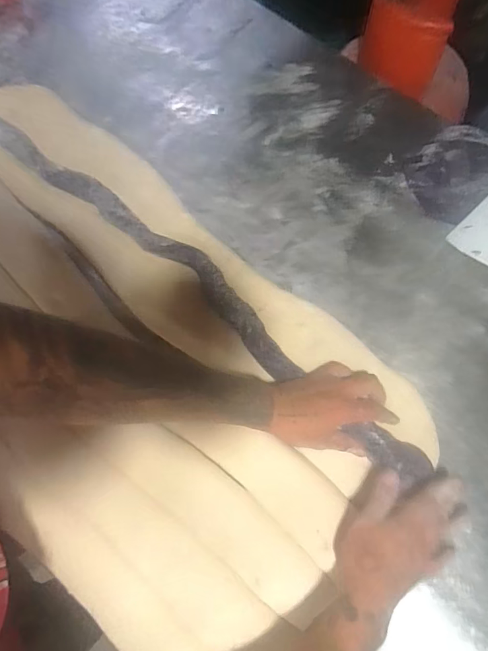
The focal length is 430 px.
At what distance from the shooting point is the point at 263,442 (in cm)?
51.4

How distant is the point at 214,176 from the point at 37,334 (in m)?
0.45

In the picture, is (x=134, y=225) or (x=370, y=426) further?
(x=134, y=225)

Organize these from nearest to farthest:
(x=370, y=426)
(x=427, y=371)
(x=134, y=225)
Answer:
(x=370, y=426)
(x=427, y=371)
(x=134, y=225)

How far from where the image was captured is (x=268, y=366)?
54.4 cm

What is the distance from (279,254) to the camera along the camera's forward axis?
0.64 meters

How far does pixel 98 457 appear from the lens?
1.686 feet

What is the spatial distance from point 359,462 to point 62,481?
0.38 metres

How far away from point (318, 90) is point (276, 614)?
0.76 meters

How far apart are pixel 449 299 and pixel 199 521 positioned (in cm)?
44.5

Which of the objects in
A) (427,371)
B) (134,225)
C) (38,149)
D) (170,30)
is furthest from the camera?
(170,30)

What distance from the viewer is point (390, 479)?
42.7 cm

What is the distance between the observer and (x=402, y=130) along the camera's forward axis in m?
0.70

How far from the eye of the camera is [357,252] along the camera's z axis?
627 millimetres

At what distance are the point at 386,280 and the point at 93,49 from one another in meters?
0.66

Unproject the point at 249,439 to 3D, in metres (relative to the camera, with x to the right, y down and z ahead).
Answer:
(0.010, 0.147, 0.517)

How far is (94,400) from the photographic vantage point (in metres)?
0.37

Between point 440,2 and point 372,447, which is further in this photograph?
point 440,2

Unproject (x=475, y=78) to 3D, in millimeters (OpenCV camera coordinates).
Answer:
(584, -596, 1104)

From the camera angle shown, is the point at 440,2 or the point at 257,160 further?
the point at 440,2

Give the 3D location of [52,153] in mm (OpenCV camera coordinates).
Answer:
(-283, -248, 730)

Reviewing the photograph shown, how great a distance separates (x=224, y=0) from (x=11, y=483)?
0.87m

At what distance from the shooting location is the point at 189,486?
0.50m
